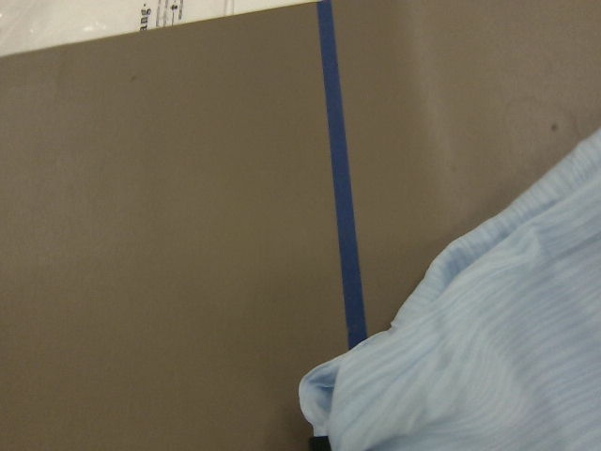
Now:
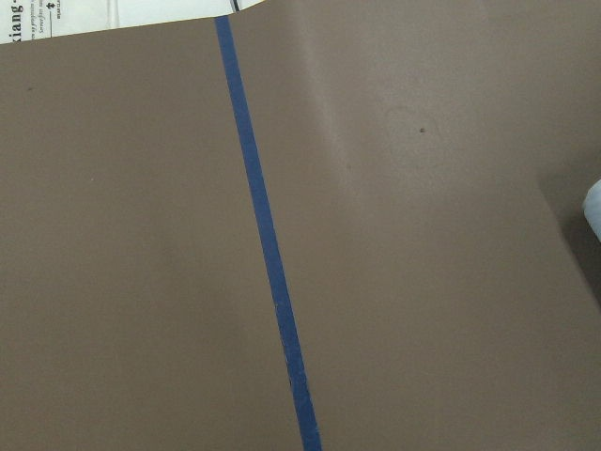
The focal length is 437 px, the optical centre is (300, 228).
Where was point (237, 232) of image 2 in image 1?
[314, 233]
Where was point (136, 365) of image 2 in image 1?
[196, 362]
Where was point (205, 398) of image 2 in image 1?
[260, 411]
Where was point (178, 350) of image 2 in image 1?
[239, 354]
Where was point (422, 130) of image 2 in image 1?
[554, 126]
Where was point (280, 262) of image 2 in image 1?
[359, 271]
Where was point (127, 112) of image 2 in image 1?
[218, 101]
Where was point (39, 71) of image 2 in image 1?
[144, 61]
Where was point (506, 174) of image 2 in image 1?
out of view
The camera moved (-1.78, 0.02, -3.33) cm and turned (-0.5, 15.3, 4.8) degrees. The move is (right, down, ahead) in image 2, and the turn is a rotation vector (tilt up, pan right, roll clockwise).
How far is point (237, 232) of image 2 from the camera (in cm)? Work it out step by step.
Same point in image 1: (314, 233)
Lens distortion: small
Corrected for the turn = (314, 233) rotated by (0.5, -15.3, -4.8) degrees = (196, 233)
Shift in x = 196 − 237 = -41 px
Pixels from centre = 196 − 300 = -104 px
Depth = (focal length × move right − pixels from centre × move ahead) / shift = (437 × (-1.78) − (-104) × (-3.33)) / (-41) = (-777.86 − 346.32) / (-41) = -1124.18 / (-41) = 27.4 cm
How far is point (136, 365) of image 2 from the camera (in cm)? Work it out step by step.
Same point in image 1: (196, 362)
Lens distortion: small
Corrected for the turn = (196, 362) rotated by (0.5, -15.3, -4.8) degrees = (75, 386)
Shift in x = 75 − 136 = -61 px
Pixels from centre = 75 − 300 = -225 px
Depth = (focal length × move right − pixels from centre × move ahead) / shift = (437 × (-1.78) − (-225) × (-3.33)) / (-61) = (-777.86 − 749.25) / (-61) = -1527.11 / (-61) = 25.0 cm
